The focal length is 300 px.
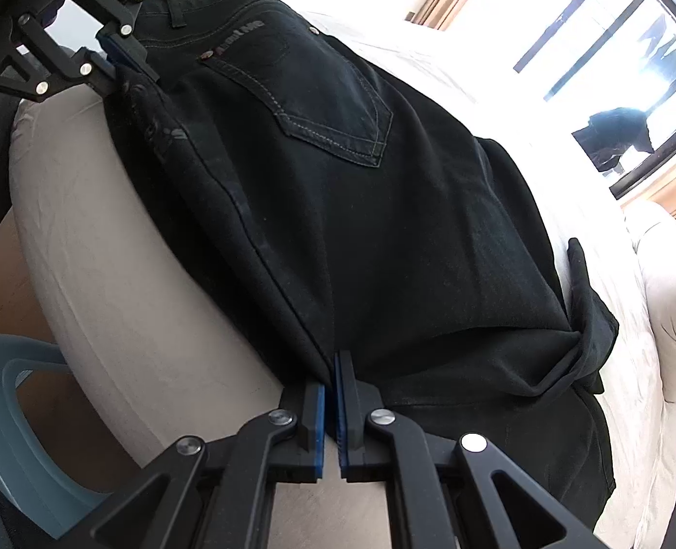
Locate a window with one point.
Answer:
[618,32]

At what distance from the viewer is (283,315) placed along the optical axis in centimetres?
10.4

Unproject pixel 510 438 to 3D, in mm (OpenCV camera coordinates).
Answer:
(113, 105, 149)

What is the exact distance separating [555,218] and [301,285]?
34.8 centimetres

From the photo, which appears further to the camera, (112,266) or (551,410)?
(551,410)

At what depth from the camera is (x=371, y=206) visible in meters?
0.15

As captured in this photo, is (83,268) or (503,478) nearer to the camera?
(503,478)

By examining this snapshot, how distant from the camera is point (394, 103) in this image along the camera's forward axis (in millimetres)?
180

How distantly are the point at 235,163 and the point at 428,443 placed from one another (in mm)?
127

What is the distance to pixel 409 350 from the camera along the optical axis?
0.433 ft

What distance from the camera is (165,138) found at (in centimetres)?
10.0

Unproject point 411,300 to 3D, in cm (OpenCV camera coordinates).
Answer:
(3.4, 1.2, 13.5)

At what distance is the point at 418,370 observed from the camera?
13.4 cm

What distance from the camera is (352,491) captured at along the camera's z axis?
0.11 meters

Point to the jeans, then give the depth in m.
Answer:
[374,216], 0.146 m

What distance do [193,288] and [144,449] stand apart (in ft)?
0.23

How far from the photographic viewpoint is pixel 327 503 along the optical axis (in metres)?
0.11

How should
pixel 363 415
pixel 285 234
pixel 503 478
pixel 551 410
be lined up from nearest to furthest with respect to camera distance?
pixel 503 478 → pixel 363 415 → pixel 285 234 → pixel 551 410

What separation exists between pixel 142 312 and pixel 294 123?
0.350 ft
